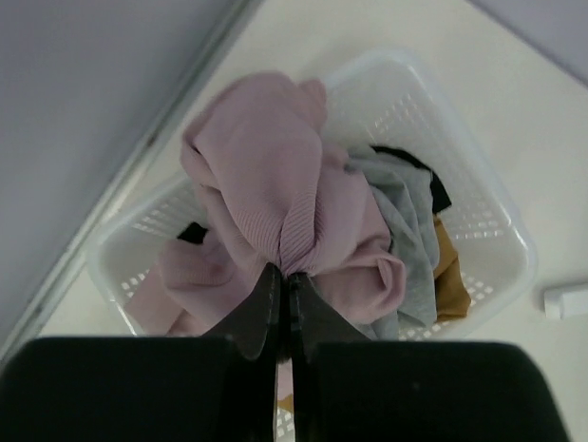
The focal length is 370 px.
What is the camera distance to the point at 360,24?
437 mm

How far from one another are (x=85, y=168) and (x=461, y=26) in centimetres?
46.0

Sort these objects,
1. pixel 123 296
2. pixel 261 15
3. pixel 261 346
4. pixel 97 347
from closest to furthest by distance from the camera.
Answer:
pixel 97 347 < pixel 261 346 < pixel 123 296 < pixel 261 15

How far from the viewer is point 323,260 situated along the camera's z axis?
139 mm

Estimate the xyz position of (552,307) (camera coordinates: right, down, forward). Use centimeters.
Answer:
(30.0, 10.0, 42.4)

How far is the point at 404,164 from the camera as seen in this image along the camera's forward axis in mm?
365

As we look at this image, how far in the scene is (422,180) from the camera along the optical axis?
35.5cm

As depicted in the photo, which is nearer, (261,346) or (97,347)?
(97,347)

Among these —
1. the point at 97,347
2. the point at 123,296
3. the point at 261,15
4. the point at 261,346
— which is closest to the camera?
the point at 97,347

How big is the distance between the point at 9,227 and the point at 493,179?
447mm

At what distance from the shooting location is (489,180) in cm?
34.1

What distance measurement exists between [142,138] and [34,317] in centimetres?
24.7

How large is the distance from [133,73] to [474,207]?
0.36 metres

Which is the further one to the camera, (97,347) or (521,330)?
(521,330)

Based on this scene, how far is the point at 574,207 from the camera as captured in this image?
0.45 metres

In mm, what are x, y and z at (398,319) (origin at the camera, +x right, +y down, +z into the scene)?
(95, 90, 337)

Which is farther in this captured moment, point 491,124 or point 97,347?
point 491,124

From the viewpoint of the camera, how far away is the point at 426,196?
354 mm

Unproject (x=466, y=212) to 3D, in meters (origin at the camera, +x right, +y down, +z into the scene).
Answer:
(0.176, -0.009, 0.376)

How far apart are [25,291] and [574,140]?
2.233ft

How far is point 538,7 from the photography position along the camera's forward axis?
15.71 inches

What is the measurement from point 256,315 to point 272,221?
54 millimetres

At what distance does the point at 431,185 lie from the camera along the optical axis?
376mm
